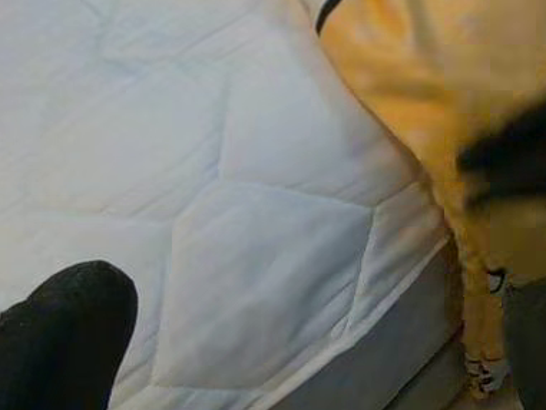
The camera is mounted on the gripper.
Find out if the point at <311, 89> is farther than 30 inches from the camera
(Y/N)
N.

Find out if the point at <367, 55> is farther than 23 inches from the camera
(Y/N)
N.

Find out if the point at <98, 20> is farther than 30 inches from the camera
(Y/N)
N.

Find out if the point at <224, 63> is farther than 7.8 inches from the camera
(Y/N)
Y.

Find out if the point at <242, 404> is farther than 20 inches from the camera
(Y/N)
N.

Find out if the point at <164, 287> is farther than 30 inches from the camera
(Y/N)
N.

